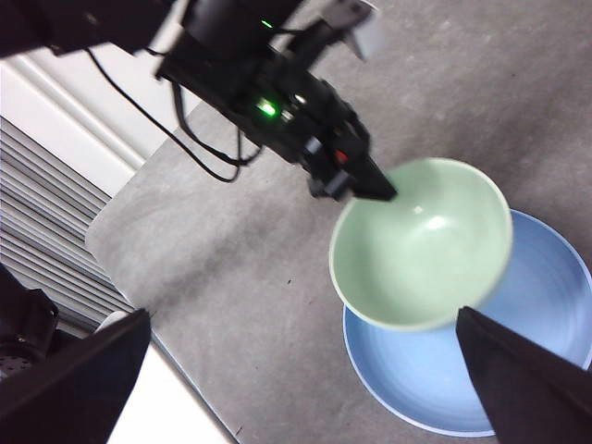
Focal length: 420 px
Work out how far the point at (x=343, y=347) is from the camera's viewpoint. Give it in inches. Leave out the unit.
15.6

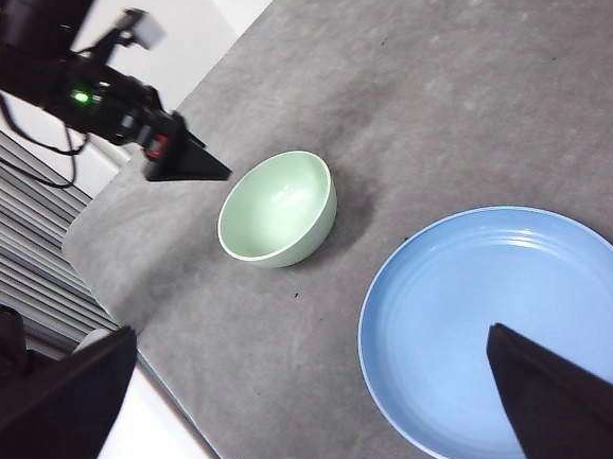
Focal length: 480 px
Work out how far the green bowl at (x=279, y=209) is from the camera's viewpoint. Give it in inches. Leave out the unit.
21.7

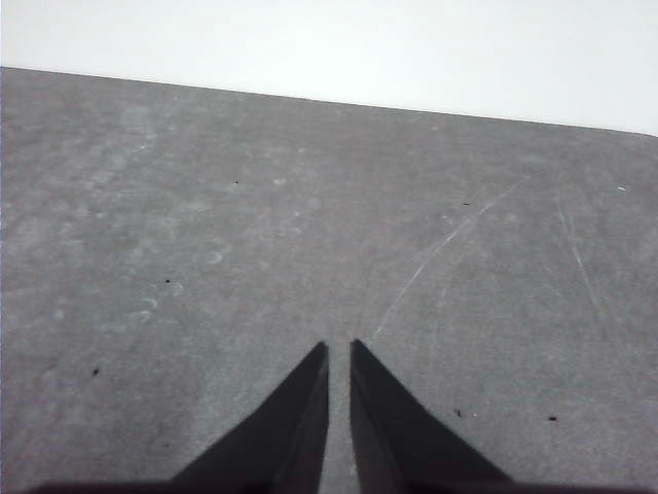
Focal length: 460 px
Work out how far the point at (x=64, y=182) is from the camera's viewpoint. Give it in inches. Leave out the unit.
16.0

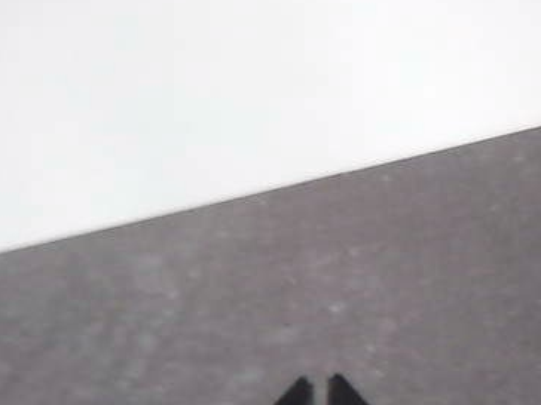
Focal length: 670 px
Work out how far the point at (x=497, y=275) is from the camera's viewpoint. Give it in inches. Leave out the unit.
18.8

